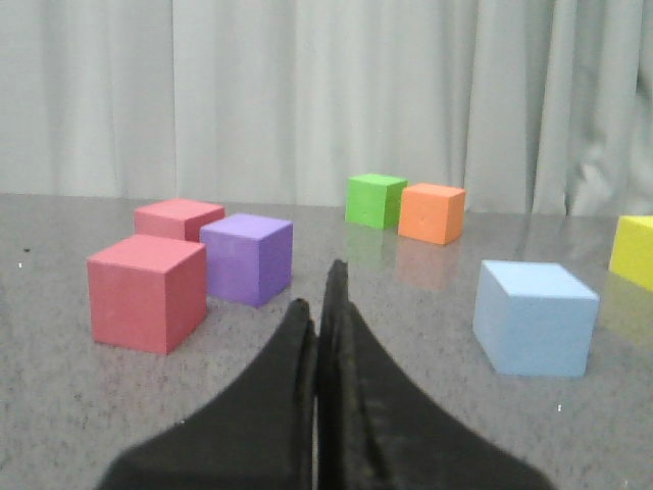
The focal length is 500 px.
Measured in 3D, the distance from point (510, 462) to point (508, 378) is 30.4 centimeters.
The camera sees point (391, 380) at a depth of 8.5 centimeters.
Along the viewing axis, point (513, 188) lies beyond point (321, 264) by 24.2 centimeters.
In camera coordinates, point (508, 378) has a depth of 33.8 centimeters.
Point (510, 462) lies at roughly 6.1 centimeters from the camera.
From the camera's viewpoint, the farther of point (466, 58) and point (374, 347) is point (466, 58).
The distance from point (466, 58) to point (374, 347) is 70.9 centimeters.
